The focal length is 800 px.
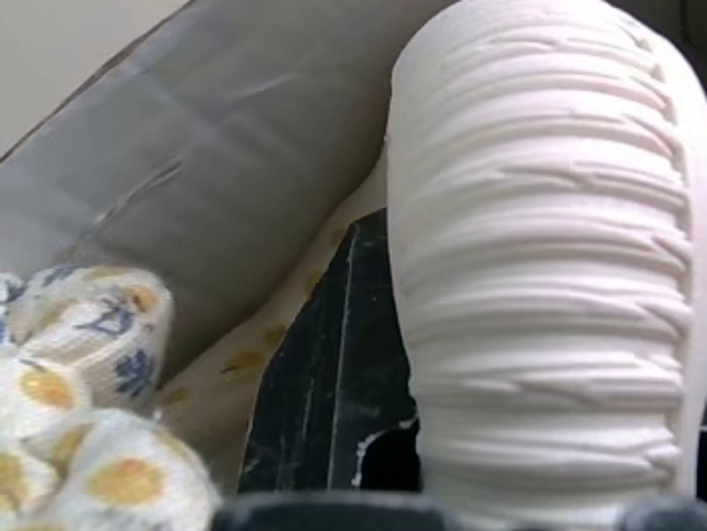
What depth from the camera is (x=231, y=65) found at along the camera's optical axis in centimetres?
10.3

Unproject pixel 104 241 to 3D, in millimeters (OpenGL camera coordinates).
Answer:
(-32, 3, -108)

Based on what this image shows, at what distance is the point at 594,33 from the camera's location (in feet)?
0.209

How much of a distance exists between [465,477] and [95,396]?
0.044m

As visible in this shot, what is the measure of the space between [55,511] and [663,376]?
0.048 m

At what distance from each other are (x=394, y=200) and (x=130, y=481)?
0.031 m

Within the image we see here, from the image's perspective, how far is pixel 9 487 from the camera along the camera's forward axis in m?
0.070

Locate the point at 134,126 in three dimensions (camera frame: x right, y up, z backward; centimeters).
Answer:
(-2.7, 1.8, -10.2)

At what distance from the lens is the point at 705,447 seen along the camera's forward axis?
0.209 feet

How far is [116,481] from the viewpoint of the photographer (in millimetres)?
68

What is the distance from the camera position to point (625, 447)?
0.056 m

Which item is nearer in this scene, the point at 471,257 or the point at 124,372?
the point at 471,257

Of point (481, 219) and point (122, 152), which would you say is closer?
point (481, 219)

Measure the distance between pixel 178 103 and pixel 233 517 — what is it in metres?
0.062

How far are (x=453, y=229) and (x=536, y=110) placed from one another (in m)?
0.011

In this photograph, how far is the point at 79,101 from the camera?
0.098 metres

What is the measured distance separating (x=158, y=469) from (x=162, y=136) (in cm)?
5.1

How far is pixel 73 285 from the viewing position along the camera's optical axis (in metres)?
0.098

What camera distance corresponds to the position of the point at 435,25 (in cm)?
7.2

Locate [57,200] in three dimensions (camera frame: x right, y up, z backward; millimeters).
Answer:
(-36, 8, -102)

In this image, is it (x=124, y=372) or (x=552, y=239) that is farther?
(x=124, y=372)
